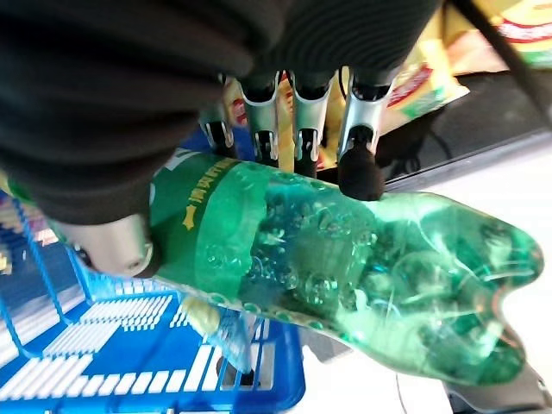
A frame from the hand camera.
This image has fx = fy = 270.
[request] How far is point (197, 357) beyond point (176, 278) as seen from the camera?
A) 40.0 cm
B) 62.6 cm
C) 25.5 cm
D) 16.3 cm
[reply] D) 16.3 cm
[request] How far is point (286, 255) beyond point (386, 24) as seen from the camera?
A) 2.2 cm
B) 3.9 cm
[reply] B) 3.9 cm
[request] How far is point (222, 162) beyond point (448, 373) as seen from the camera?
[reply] 2.5 cm
